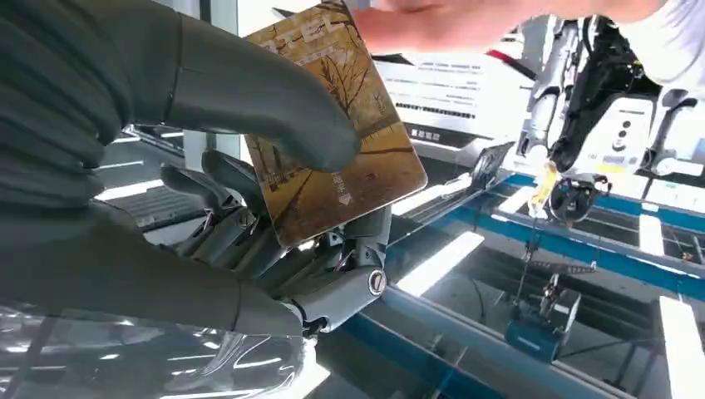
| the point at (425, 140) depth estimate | 751 cm |
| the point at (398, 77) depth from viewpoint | 757 cm |
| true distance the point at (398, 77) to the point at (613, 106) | 652 cm |
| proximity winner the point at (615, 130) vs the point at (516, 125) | The point at (615, 130) |
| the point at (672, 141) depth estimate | 157 cm |
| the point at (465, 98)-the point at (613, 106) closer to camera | The point at (613, 106) |
